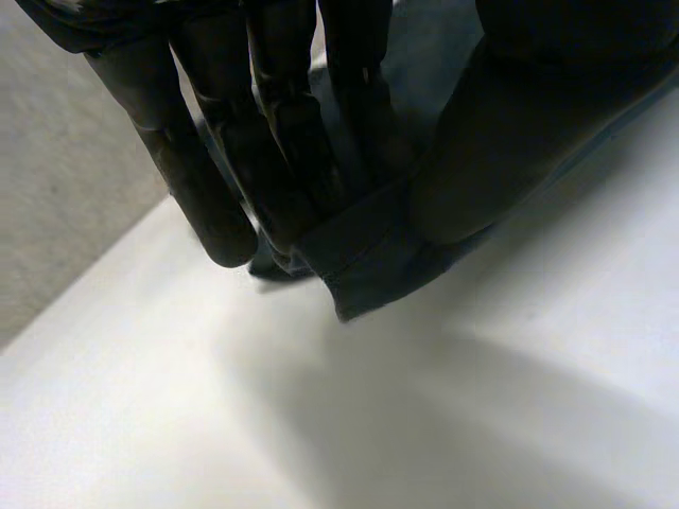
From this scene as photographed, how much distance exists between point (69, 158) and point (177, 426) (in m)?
0.466

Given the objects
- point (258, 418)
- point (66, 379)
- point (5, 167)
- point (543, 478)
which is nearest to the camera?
point (543, 478)

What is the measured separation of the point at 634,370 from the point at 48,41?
65.2 centimetres

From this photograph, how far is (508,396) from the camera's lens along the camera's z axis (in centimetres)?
13.9

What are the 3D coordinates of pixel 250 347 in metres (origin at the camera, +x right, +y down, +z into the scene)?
(-0.050, 0.050, 0.231)

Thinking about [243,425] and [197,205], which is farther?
[243,425]

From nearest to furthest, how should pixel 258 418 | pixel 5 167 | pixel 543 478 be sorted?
pixel 543 478 < pixel 258 418 < pixel 5 167

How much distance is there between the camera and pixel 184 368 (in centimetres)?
25.1

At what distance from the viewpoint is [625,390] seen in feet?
0.401

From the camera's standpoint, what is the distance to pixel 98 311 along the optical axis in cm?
41.2

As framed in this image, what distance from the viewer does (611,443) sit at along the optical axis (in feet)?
0.378

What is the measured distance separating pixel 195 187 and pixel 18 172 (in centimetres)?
52.5

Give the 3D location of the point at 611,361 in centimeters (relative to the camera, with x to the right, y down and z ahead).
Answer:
(8.5, 3.2, 13.0)

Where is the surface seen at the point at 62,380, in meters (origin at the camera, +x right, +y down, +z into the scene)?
(-0.229, 0.101, 0.339)

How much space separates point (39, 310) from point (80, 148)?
0.711 ft

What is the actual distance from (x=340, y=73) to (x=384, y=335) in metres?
0.109

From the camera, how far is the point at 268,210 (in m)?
0.127

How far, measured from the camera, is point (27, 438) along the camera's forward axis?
0.980 ft

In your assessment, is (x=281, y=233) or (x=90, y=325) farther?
(x=90, y=325)

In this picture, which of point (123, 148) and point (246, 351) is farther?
point (123, 148)

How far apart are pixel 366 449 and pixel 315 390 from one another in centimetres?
4.0

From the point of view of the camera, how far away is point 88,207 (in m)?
0.554

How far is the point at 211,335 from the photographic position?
0.260 m
